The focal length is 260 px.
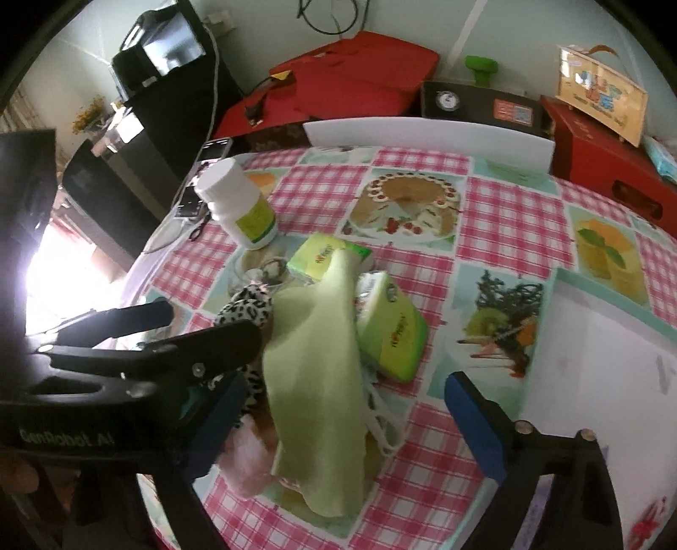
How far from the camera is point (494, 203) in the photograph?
23.0cm

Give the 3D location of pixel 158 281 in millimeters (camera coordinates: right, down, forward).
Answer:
(-270, -25, 309)

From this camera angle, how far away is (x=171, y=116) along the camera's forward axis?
417mm

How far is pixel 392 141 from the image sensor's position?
0.347 meters

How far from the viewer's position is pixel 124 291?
0.336 meters

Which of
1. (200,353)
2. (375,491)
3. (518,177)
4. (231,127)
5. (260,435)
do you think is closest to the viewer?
(200,353)

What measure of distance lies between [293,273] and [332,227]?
0.227 feet

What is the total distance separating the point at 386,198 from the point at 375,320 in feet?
0.611

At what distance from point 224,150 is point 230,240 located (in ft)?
0.652

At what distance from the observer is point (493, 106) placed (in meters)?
0.238

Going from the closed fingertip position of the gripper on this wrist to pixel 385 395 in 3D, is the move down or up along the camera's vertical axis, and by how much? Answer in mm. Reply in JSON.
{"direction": "down", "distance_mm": 32}

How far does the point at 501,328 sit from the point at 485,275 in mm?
49

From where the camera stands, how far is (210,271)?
0.291m

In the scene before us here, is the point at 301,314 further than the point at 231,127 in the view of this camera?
No

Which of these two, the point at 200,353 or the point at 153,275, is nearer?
the point at 200,353

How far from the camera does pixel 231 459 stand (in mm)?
123

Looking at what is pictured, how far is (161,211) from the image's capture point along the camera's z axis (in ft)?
2.278

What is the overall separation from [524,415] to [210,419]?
0.184 m

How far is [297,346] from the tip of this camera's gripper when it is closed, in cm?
2.8

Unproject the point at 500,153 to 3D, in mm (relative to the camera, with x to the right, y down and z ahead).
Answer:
(223, -205, 277)

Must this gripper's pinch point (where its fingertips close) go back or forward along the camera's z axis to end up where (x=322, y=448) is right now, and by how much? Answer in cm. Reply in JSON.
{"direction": "back", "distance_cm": 2.5}

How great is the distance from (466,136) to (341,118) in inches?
8.07

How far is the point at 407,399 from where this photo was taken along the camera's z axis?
0.551 ft

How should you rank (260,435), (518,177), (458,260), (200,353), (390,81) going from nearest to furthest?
(200,353) → (260,435) → (458,260) → (518,177) → (390,81)

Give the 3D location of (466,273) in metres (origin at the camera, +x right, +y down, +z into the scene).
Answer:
(0.104, -0.021, 0.203)

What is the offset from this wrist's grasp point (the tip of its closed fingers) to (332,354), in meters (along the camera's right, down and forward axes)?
(-0.006, -0.009, -0.004)
